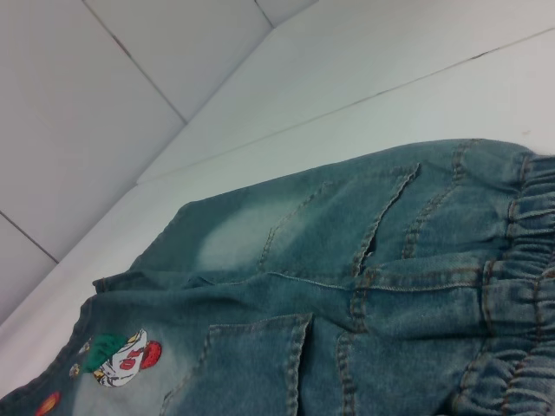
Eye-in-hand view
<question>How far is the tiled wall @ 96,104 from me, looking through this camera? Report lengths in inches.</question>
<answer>39.2 inches.</answer>
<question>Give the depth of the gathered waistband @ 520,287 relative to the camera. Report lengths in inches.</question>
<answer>10.0 inches.</answer>
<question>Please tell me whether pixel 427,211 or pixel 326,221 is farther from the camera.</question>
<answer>Pixel 326,221.</answer>
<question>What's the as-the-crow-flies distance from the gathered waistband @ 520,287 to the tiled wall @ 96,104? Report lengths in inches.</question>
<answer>35.6 inches.</answer>
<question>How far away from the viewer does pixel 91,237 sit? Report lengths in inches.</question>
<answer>36.1 inches.</answer>
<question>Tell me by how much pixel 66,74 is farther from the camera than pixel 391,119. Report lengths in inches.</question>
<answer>17.2 inches.</answer>
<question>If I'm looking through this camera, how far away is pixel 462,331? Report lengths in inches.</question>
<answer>10.2 inches.</answer>
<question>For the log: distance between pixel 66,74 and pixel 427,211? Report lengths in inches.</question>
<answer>32.2 inches.</answer>
